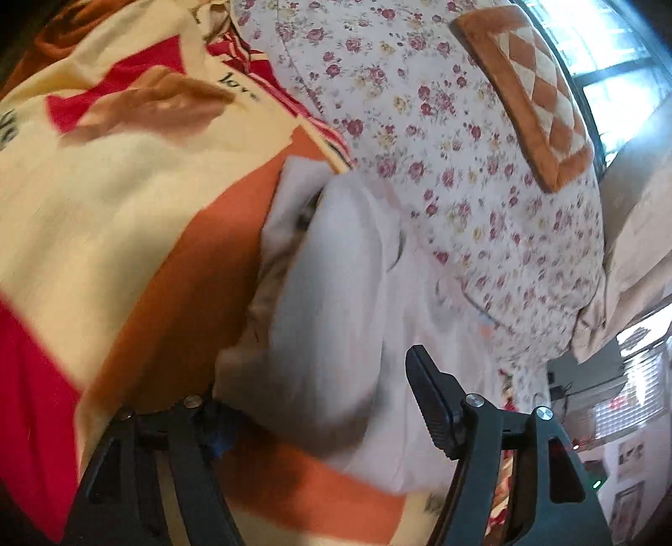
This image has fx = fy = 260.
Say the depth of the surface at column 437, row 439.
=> roughly 7.0 centimetres
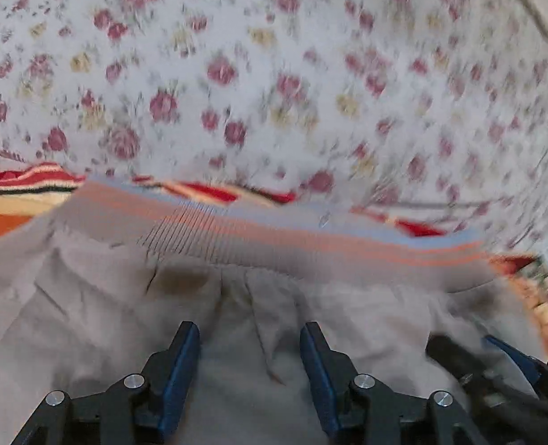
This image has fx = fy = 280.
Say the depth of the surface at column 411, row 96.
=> roughly 26.5 centimetres
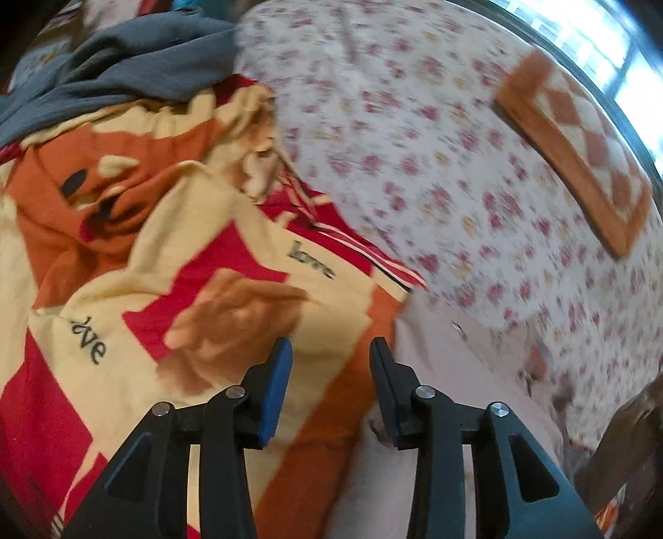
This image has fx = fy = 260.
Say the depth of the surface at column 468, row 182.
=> roughly 31.7 centimetres
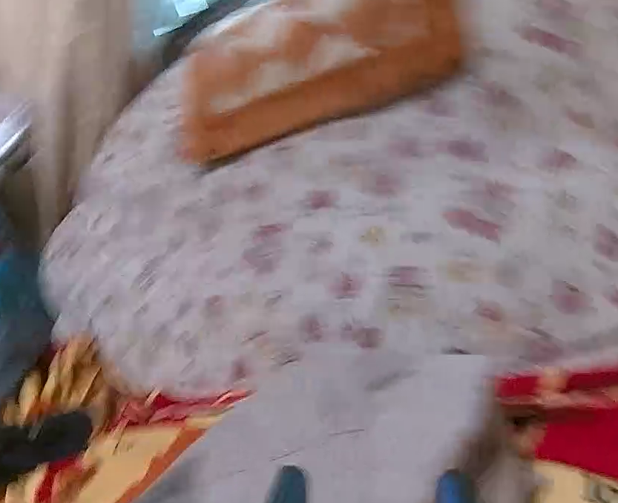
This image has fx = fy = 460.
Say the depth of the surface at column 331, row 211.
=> roughly 50.3 centimetres
